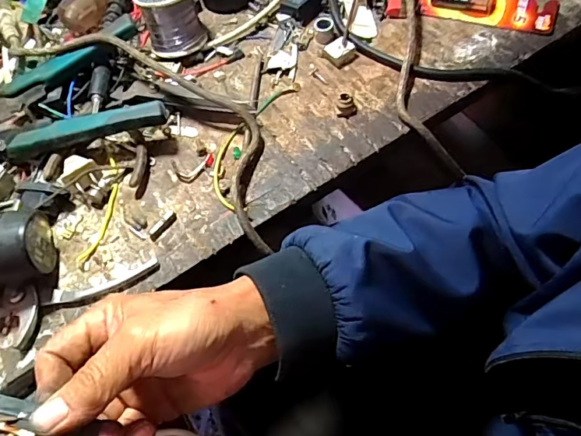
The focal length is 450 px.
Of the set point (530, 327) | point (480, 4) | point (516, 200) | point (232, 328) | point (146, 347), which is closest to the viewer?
point (146, 347)

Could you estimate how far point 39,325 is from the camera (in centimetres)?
31.0

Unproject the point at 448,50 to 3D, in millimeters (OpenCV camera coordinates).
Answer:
(138, -146, 397)

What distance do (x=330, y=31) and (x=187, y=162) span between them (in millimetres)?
179

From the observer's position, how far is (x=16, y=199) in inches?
13.94

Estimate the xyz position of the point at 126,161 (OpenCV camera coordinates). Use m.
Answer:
(-0.134, -0.046, 0.365)

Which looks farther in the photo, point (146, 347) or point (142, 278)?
point (142, 278)

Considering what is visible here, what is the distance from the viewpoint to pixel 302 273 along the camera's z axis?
0.299m

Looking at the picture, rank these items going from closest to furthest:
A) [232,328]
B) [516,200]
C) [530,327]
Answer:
[232,328]
[530,327]
[516,200]

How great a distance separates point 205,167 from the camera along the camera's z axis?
358 mm

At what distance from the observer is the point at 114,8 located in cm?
42.4

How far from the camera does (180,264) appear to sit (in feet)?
1.058

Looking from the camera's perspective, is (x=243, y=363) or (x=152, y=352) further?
(x=243, y=363)

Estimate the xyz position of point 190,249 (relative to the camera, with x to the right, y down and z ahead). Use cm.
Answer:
(-7.3, 2.3, 32.8)

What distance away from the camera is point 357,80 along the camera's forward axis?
391mm

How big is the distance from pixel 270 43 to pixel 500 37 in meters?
0.205

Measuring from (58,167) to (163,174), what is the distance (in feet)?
0.277

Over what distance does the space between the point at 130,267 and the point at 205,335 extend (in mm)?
100

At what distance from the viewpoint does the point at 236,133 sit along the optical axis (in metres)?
0.370

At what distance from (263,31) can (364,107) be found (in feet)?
0.433

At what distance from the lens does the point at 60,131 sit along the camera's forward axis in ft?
1.133

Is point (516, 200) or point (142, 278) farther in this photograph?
point (516, 200)

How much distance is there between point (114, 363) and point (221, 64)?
277mm
